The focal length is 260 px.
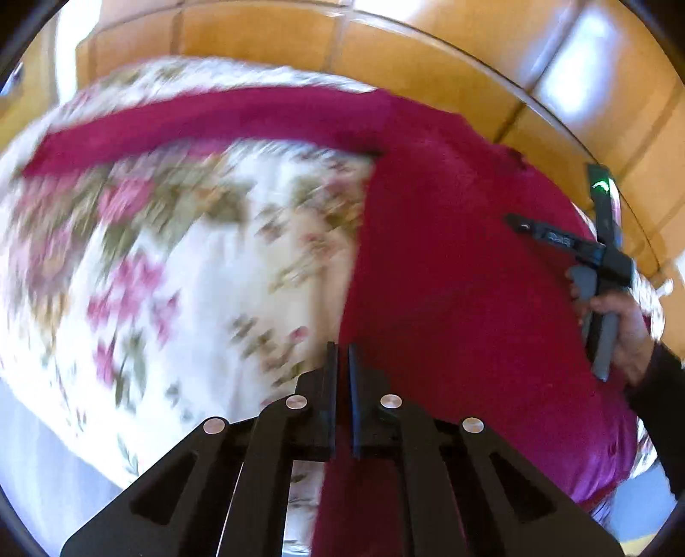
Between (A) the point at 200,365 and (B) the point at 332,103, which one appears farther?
(B) the point at 332,103

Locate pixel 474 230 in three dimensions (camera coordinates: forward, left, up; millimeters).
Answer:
(190, -105, 45)

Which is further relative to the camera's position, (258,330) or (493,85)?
(493,85)

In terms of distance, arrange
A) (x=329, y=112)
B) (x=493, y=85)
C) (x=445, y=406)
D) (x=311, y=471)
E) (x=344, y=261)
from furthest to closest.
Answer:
(x=493, y=85)
(x=329, y=112)
(x=344, y=261)
(x=445, y=406)
(x=311, y=471)

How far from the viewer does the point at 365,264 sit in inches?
5.91

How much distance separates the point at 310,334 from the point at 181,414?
6.9 cm

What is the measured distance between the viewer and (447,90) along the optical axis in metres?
0.385

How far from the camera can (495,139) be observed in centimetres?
44.3

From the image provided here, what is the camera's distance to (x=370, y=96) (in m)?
0.249

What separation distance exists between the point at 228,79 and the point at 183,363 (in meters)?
0.357

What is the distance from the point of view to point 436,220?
18.5cm

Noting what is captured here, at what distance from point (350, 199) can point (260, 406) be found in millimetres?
143

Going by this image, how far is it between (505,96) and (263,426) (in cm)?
62.2

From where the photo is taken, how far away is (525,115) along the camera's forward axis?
369 millimetres

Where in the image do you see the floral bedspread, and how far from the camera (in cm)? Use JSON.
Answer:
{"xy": [171, 266], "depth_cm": 11.2}

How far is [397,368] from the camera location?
124 mm

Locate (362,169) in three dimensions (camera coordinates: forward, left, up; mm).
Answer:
(205, -17, 97)

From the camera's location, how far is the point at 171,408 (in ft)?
0.272
